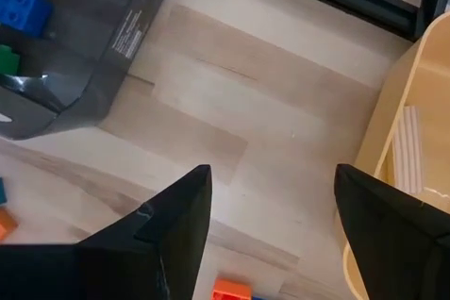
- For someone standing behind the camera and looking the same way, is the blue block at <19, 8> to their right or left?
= left
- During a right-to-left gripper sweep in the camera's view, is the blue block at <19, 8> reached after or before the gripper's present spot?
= after
